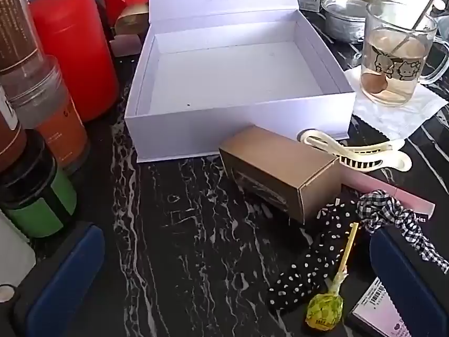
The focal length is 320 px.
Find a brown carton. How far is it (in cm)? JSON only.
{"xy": [298, 177], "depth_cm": 21.9}
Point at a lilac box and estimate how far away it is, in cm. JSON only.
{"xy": [233, 55], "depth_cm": 46.1}
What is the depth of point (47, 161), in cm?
23.8
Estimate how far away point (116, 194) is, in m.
0.294
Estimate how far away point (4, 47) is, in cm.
22.8
